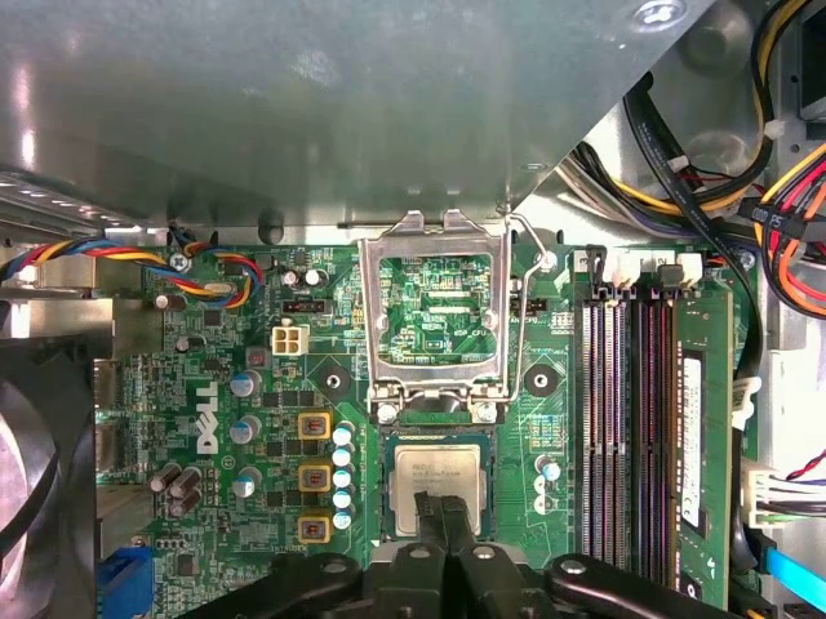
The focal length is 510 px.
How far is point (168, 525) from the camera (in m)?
0.186
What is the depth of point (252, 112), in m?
0.086
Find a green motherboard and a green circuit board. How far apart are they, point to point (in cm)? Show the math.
Green motherboard: at (267, 471), depth: about 18.6 cm
Green circuit board: at (216, 548), depth: about 18.6 cm
Gap across the image: about 3.4 cm
Depth gap = 18.6 - 18.6 = 0.0 cm
Straight-line distance = sqrt(gap across the image^2 + depth gap^2) = sqrt(3.4^2 + 0.0^2) = 3.4 cm
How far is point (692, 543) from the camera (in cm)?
16.5
